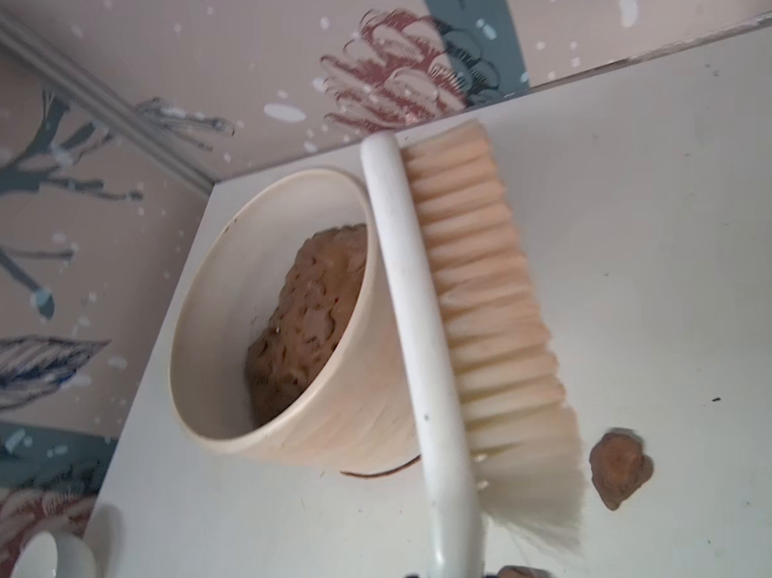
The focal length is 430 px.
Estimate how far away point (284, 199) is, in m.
0.353
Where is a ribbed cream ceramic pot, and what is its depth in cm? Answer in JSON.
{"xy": [346, 426], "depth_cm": 28.0}
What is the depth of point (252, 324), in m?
0.400
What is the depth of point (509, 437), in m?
0.082
